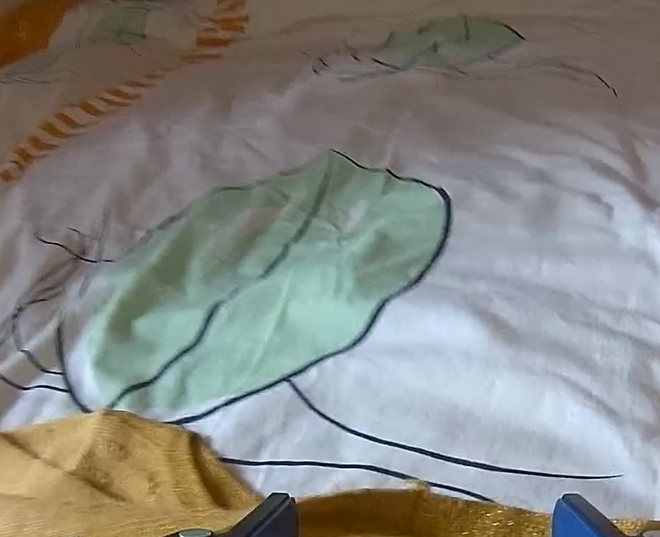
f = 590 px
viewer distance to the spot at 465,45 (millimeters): 699
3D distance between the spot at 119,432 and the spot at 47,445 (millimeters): 40
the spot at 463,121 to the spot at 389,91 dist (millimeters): 129
